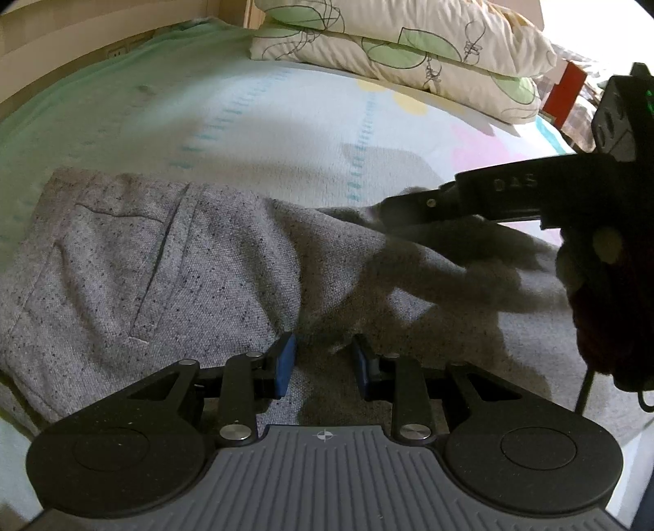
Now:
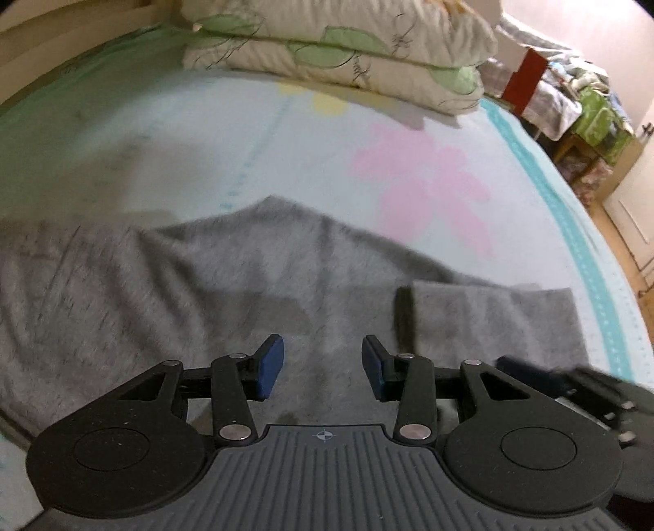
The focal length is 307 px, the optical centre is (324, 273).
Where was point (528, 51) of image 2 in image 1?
[568, 65]
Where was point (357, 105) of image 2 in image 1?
[434, 107]
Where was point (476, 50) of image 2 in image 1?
[539, 61]
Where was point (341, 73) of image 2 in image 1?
[414, 75]
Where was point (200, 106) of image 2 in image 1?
[285, 90]
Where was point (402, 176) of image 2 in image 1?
hidden
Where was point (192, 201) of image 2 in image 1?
[314, 176]
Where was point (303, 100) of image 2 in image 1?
[385, 96]
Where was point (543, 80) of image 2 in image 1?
[579, 93]
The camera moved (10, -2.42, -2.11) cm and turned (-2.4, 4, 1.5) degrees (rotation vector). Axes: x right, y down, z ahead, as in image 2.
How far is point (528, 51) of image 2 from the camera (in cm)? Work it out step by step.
Match in image 1: (568, 65)
Lens distortion: too large to triangulate
Estimated depth ≈ 68.8 cm
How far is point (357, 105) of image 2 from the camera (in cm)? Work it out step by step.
Match in image 1: (434, 107)
Lens distortion: too large to triangulate
Estimated depth ≈ 50.0 cm
